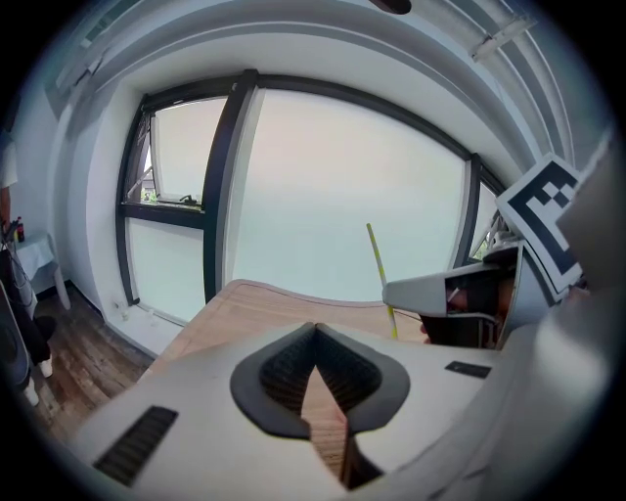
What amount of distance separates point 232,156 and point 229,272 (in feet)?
2.108

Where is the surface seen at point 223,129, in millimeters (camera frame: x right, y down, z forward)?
(-439, -593, 548)

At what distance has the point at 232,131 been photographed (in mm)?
556

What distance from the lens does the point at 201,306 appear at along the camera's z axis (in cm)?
80.8

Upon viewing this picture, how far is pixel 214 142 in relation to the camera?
561 millimetres

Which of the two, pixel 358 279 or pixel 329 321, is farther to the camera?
pixel 358 279

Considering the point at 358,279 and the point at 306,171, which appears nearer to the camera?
the point at 306,171

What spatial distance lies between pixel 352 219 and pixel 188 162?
45.63 inches

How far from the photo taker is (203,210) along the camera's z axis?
635 mm

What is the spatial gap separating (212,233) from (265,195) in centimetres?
33.1

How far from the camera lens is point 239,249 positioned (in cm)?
78.2

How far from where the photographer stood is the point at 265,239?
779mm

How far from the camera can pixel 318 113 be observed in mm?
650

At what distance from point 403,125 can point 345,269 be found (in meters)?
0.989

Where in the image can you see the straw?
(381, 274)

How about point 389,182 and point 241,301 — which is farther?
point 389,182

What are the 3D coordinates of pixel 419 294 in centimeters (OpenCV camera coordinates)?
(8.0, 3.4, 9.4)

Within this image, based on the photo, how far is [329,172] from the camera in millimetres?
726
